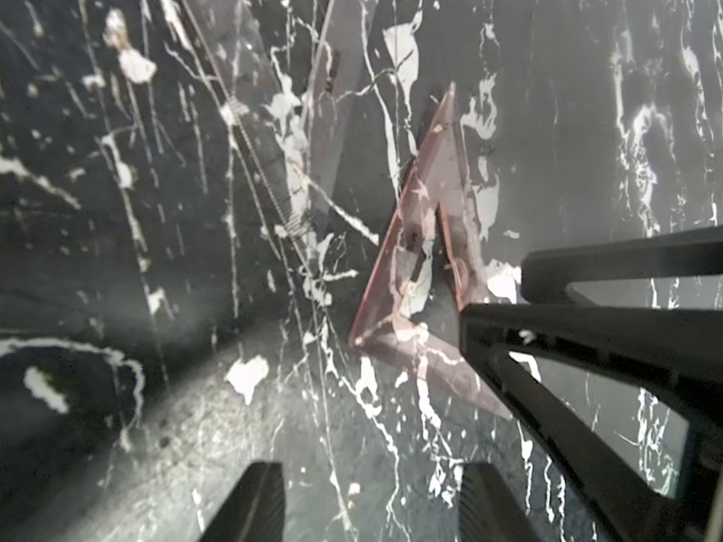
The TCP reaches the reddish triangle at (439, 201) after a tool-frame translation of 2 cm to the right, 1 cm up and 9 cm forward.
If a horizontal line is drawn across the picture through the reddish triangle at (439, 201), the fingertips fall below it.
